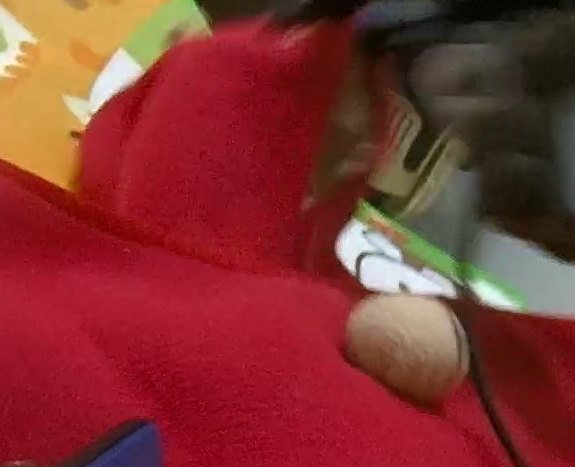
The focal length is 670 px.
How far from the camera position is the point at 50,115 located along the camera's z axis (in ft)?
1.423

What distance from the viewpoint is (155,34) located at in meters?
0.728

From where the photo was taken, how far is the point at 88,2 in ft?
2.171

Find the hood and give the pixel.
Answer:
(228, 123)

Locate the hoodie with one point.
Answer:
[156,338]

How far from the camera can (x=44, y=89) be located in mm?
469

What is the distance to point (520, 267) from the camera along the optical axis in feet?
4.428

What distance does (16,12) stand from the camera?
56.3 centimetres

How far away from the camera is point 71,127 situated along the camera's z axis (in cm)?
43.5

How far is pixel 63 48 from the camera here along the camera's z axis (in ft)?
1.925
